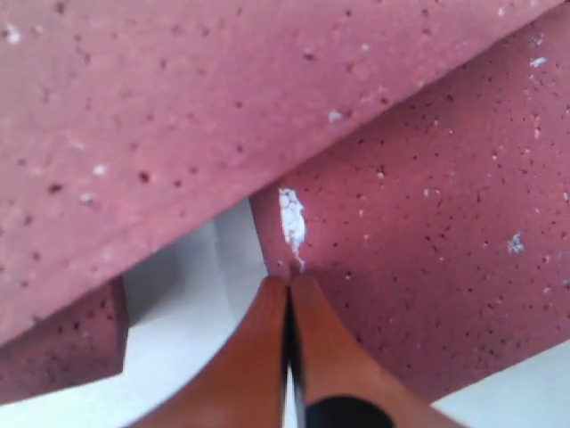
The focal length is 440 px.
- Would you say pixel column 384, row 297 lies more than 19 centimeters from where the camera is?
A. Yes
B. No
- B
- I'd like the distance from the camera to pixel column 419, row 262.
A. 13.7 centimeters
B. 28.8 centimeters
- A
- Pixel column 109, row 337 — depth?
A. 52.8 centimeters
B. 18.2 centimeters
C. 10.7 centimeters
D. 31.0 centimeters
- C
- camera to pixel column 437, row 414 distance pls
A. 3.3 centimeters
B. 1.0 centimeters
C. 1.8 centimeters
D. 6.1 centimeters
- D
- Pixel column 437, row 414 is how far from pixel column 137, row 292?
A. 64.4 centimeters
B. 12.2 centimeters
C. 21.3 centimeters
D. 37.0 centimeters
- B
